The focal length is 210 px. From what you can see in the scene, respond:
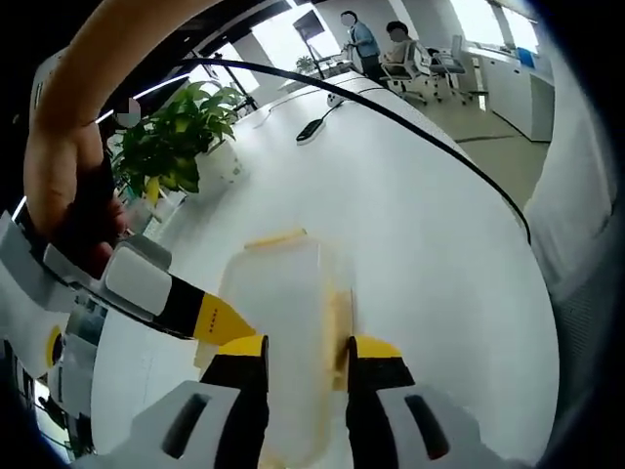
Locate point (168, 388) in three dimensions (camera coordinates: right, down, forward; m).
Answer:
(-0.221, 0.230, 0.206)

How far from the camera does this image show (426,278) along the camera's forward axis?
0.170m

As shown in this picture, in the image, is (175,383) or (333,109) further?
(333,109)

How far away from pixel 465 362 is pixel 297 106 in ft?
3.391

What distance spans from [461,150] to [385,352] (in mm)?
326

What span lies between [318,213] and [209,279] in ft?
0.677

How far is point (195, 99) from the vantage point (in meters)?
0.337

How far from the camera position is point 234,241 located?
13.36 inches

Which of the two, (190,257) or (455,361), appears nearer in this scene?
(455,361)

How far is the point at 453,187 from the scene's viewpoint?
0.212m

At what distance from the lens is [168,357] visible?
9.67 inches

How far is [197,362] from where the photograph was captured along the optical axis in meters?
0.129

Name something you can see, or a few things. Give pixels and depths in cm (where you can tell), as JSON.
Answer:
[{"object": "cable", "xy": [410, 126]}, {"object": "potted plant", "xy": [175, 147], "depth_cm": 34.9}, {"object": "container", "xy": [283, 321]}]

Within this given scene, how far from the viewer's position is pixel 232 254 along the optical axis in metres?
0.321

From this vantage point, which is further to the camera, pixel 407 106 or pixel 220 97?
pixel 407 106

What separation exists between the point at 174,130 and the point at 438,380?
0.576 metres

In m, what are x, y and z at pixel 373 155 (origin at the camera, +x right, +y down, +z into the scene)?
(0.112, -0.149, 0.321)

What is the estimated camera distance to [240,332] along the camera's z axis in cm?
11.2
